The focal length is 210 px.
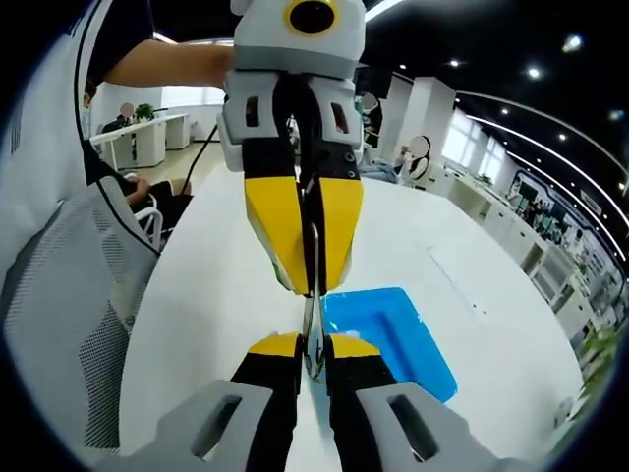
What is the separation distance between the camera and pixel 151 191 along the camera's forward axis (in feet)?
2.55

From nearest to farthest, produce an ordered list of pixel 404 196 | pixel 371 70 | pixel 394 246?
pixel 394 246 → pixel 404 196 → pixel 371 70

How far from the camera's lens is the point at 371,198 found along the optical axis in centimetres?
67.9

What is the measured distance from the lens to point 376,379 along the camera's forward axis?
0.202 feet

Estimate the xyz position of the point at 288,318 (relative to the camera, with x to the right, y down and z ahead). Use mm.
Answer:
(-36, 99, 252)

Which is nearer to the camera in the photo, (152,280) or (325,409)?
(325,409)

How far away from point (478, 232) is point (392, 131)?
14.196ft

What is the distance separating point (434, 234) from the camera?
0.56 m

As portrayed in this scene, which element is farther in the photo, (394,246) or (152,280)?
(394,246)

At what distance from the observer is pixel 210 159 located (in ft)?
9.28

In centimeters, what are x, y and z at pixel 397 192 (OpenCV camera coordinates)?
(34.1, -20.5, 81.8)

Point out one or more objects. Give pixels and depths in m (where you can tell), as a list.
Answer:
- container (394, 334): 0.253 m
- mesh office chair (79, 295)

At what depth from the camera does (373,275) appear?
0.36 m

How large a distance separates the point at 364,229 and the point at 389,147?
4666mm

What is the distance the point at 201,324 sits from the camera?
0.21 meters

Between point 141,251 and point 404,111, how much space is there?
5.25m

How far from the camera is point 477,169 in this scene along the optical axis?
452.5cm

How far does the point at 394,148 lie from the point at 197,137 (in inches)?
175.16
